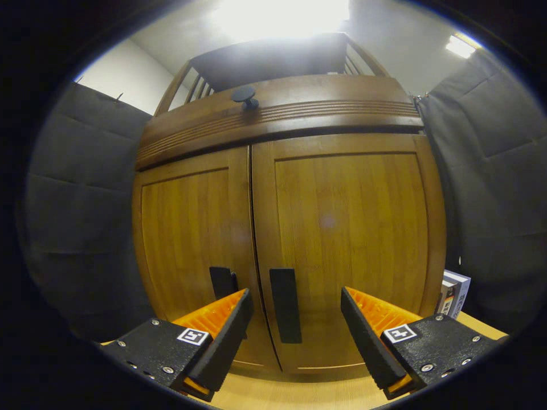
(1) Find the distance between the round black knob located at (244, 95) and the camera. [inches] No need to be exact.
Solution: It's roughly 9 in from the lens.
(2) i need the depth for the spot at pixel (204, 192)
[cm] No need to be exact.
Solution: Somewhere near 27 cm.
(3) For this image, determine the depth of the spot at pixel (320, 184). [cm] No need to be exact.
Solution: The spot at pixel (320, 184) sits about 23 cm away.
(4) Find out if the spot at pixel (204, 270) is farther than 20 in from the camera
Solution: no
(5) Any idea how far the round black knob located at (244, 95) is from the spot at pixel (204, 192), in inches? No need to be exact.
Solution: Around 7 in, point to point.
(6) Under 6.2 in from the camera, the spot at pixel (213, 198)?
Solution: no
